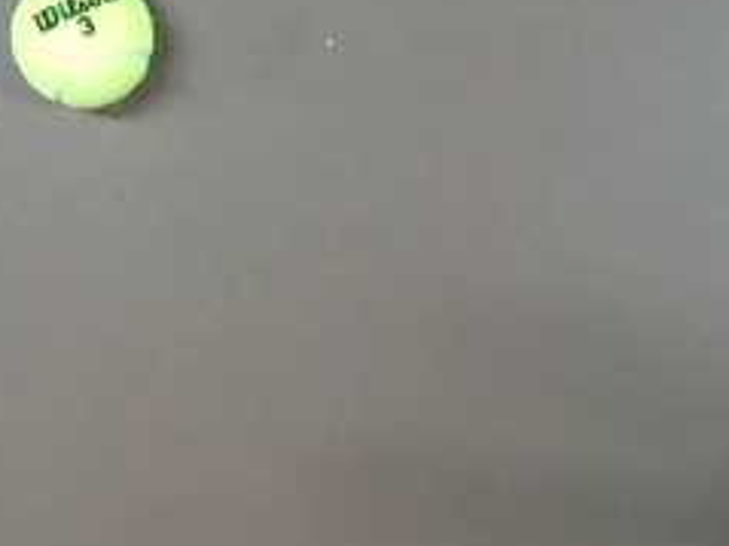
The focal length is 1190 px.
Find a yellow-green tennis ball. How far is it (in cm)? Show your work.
Position in the image: (83, 28)
Edges: (13, 36), (154, 36)
Size in the image = 154 - 13 = 141 px
Real size ≈ 6.7 cm
Depth = focal length * real size / size in the image = 1190 * 6.7 / 141 = 56.5 cm
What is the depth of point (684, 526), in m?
0.632
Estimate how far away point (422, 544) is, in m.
0.639
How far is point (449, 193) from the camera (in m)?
0.616
